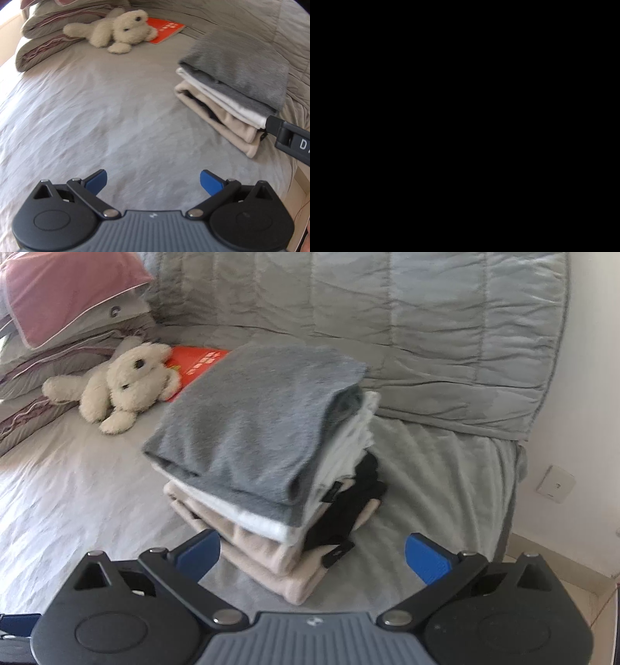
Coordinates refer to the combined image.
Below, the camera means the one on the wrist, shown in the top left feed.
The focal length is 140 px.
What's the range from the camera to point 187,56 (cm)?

About 20.5 cm

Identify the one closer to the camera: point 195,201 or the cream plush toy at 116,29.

Point 195,201

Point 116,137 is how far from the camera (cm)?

About 24.8 cm

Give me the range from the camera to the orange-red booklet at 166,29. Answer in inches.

About 16.6 in

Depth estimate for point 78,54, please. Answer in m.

About 0.396 m

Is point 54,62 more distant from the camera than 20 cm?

Yes

